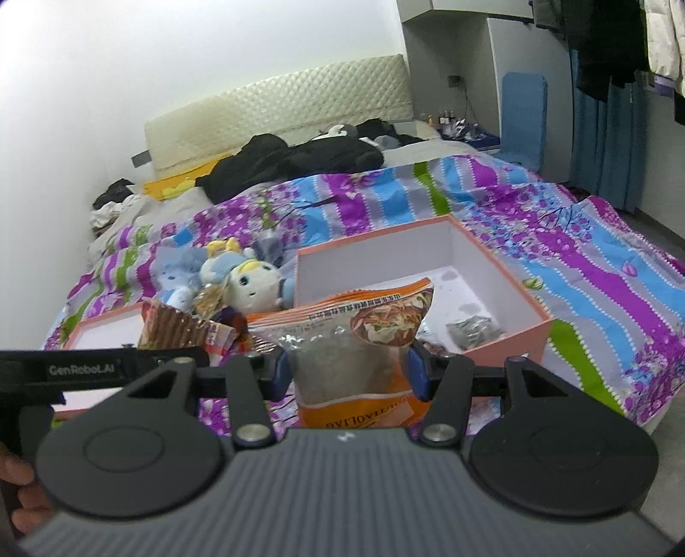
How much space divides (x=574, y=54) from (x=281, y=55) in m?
2.043

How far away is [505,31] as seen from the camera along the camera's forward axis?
136.5 cm

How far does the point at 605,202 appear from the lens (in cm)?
64.3

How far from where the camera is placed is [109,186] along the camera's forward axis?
6.123ft

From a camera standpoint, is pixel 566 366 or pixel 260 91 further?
pixel 260 91

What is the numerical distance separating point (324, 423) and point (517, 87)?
6.410ft

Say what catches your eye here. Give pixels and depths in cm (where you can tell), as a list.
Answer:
- open pink box (428, 274)
- orange noodle-print pouch (355, 347): 12.3 cm

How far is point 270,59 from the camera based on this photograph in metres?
1.735

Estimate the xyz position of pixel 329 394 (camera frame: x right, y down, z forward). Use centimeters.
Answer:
(-0.7, 5.1, 11.8)

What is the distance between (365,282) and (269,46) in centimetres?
188.4

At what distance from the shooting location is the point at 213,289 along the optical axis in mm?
583

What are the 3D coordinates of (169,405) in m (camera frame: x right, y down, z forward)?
(-0.041, 0.032, 0.059)

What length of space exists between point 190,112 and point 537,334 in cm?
220.2

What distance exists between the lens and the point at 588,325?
0.402 metres

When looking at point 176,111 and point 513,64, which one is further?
point 176,111

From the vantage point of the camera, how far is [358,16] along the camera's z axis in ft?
5.455

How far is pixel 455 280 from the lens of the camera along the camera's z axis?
61.2 centimetres

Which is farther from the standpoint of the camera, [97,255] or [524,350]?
[97,255]
